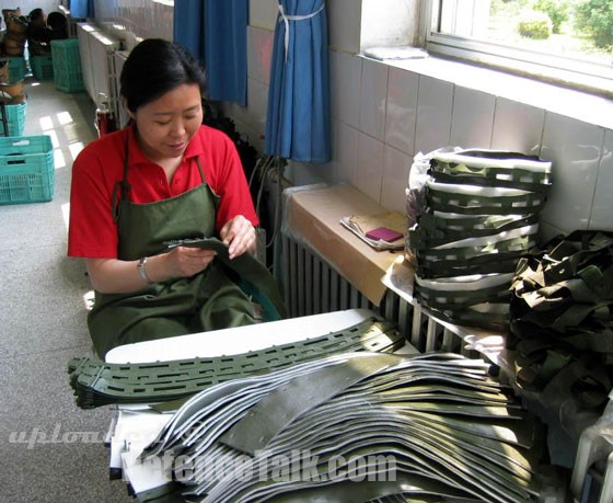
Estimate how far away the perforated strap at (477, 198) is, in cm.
132.6
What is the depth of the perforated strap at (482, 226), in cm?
133.4
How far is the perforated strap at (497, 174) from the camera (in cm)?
132.2
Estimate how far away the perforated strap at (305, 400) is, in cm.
120.5
